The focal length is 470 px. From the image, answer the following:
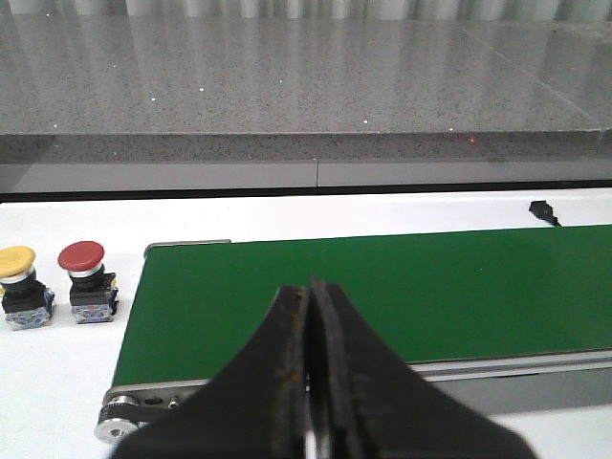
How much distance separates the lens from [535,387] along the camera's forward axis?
36.9 centimetres

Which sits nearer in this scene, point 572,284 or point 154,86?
point 572,284

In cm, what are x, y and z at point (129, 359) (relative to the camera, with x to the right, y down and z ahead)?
(-12.6, 10.8, 33.7)

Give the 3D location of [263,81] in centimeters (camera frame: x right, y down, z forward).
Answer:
(-6.9, -20.0, 74.4)

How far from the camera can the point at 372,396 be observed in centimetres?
6.6

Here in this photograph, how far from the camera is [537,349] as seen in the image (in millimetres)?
351

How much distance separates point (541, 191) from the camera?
2.189 ft

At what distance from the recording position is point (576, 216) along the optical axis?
24.30 inches

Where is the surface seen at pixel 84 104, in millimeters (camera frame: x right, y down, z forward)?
(-304, -142, 647)

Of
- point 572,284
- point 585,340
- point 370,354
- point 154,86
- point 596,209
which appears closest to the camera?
point 370,354

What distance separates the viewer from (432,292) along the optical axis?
0.399 metres

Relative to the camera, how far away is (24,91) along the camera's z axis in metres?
0.682

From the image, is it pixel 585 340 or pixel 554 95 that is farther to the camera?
pixel 554 95

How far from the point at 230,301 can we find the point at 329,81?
18.46 inches

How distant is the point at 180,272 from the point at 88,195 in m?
0.291

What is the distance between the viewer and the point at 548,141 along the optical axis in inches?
24.52

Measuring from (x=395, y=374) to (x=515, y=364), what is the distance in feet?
1.059

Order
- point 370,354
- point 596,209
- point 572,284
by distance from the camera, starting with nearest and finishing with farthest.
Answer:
point 370,354
point 572,284
point 596,209

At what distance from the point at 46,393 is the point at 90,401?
39 millimetres

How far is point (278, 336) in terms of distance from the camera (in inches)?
3.47

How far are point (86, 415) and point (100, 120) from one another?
1.223 ft

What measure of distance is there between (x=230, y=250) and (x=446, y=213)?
1.019ft

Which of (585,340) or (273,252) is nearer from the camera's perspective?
(585,340)
